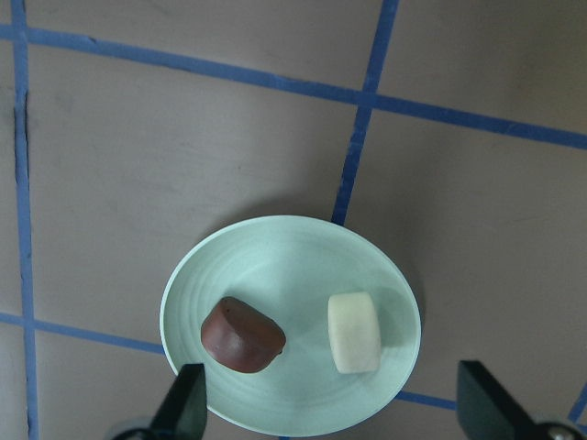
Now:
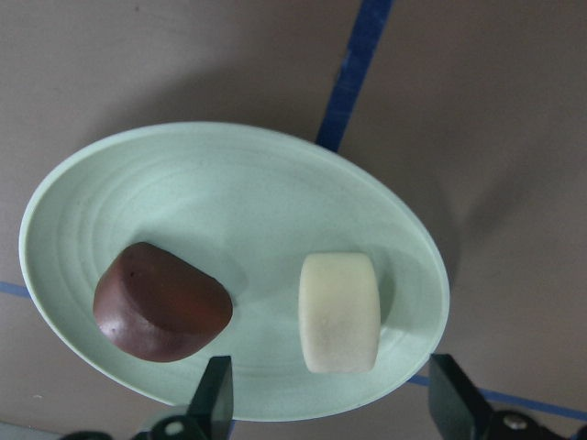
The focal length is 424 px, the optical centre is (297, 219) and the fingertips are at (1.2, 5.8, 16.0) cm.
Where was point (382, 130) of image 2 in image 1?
[365, 216]
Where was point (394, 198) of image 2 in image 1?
[380, 252]
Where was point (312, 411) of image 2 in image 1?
[343, 422]
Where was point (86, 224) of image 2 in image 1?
[197, 287]
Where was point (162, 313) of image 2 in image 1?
[247, 331]
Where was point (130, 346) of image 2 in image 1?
[226, 358]
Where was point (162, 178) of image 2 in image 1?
[245, 254]
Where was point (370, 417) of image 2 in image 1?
out of view
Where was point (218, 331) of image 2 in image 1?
[279, 351]
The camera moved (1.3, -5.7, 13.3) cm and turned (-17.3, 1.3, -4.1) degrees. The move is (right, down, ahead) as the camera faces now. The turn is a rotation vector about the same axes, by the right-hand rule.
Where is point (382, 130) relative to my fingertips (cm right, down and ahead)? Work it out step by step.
Match in image 1: (365, 216)
Lens distortion: small
With the camera's turn undone = (365, 216) rotated by (17.3, -1.3, 4.1) degrees = (363, 89)
Shift in y = 89 - 130 = -41 px
Pixels from centre = 89 - 219 = -130 px
Depth = (focal length * move down - pixels from centre * move ahead) / shift = (424 * (-5.7) - (-130) * 13.3) / (-41) = (-2416.8 - (-1729)) / (-41) = -687.8 / (-41) = 16.8 cm
Right of the camera = (x - centre x) * depth / focal length = (382 - 297) * 16.8 / 424 = 3.4 cm
Down from the camera = (y - centre y) * depth / focal length = (130 - 219) * 16.8 / 424 = -3.5 cm
From the fingertips = (right, down, depth) - fingertips = (3.4, -3.5, 16.8) - (1.2, 5.8, 16.0) = (2.2, -9.3, 0.8) cm
Between the fingers? no
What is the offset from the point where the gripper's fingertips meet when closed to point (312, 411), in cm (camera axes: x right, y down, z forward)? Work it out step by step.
Match in image 1: (343, 422)
Lens distortion: small
With the camera's turn undone = (343, 422) rotated by (17.3, -1.3, 4.1) degrees = (321, 283)
Shift in y = 283 - 411 = -128 px
Pixels from centre = 283 - 219 = 64 px
Depth = (focal length * move down - pixels from centre * move ahead) / shift = (424 * (-5.7) - 64 * 13.3) / (-128) = (-2416.8 - 851.2) / (-128) = -3268 / (-128) = 25.5 cm
Right of the camera = (x - centre x) * depth / focal length = (312 - 297) * 25.5 / 424 = 0.9 cm
Down from the camera = (y - centre y) * depth / focal length = (411 - 219) * 25.5 / 424 = 11.5 cm
From the fingertips = (right, down, depth) - fingertips = (0.9, 11.5, 25.5) - (1.2, 5.8, 16.0) = (-0.3, 5.7, 9.5) cm
Between the fingers? no
